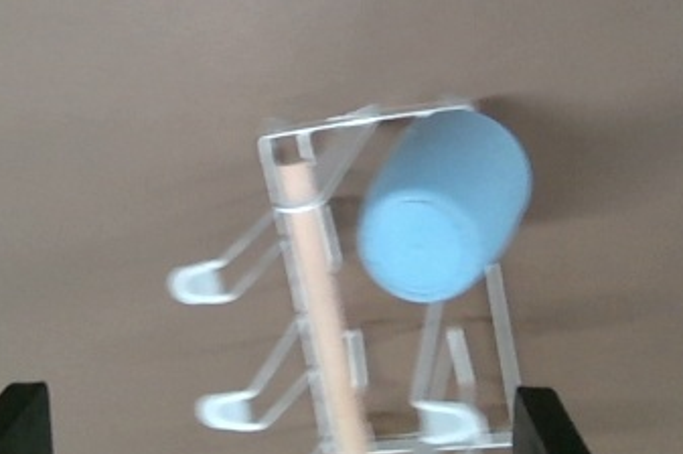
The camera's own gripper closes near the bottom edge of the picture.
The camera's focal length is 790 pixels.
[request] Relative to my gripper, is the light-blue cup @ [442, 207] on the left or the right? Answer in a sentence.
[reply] The light-blue cup @ [442, 207] is positioned to the gripper's right.
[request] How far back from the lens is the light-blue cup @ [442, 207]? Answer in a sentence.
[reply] From where the picture was taken, the light-blue cup @ [442, 207] is about 33.3 cm away.
